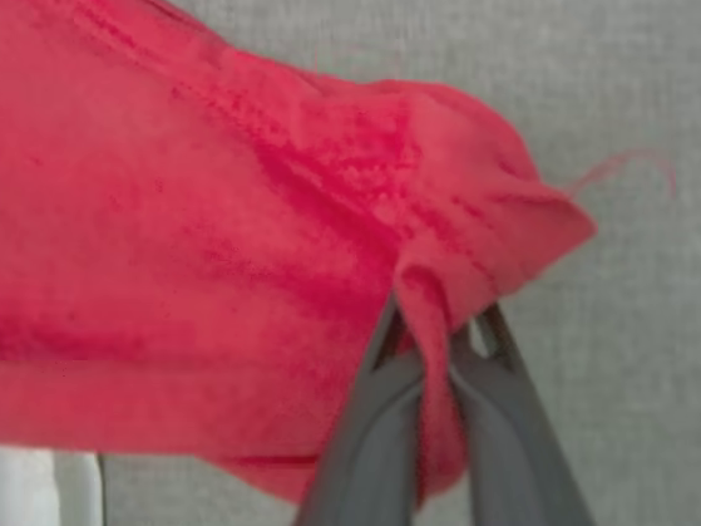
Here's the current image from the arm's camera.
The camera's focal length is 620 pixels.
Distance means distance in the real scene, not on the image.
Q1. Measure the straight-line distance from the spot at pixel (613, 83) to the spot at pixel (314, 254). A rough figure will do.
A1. Approx. 90 mm

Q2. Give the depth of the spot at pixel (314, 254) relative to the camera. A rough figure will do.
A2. Approx. 151 mm

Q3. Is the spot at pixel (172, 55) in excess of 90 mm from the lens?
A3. Yep

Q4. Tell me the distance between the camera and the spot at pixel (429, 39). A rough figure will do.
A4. Approx. 159 mm

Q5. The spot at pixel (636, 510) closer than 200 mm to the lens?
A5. Yep

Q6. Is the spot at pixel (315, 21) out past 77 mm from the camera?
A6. Yep

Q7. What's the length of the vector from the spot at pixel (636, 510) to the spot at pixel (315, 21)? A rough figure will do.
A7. Approx. 156 mm

